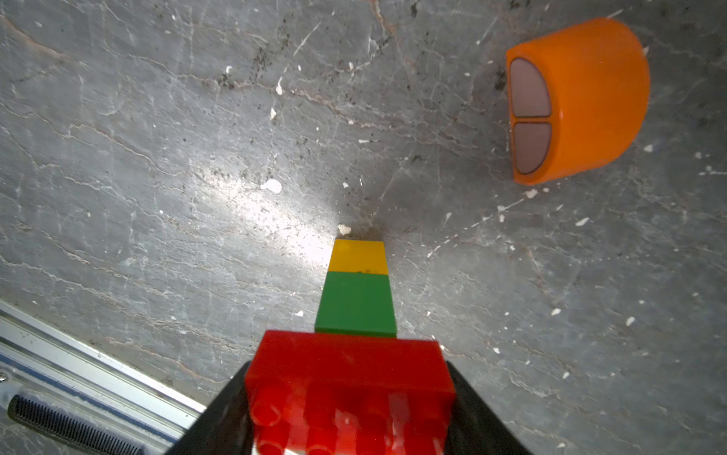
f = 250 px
Is the spot at pixel (205, 287) more than 35 centimeters from where the picture was taken? Yes or no?
Answer:
no
I need to know: is the spot at pixel (254, 122) nearer the camera than the spot at pixel (525, 77) is? Yes or no?
Answer:
no
Is the gap between the camera and the spot at pixel (112, 269) smaller than 50 centimeters? Yes or no?
Answer:
yes
Does the spot at pixel (433, 162) lie beyond 20 centimeters of the camera? Yes or no?
Answer:
no
Between the spot at pixel (301, 319) and the spot at pixel (342, 438), which is nearer the lens?
Answer:
the spot at pixel (342, 438)
What's the 3D distance the spot at pixel (433, 162) to the spot at pixel (254, 122), in cm?
Answer:
10.4 centimeters
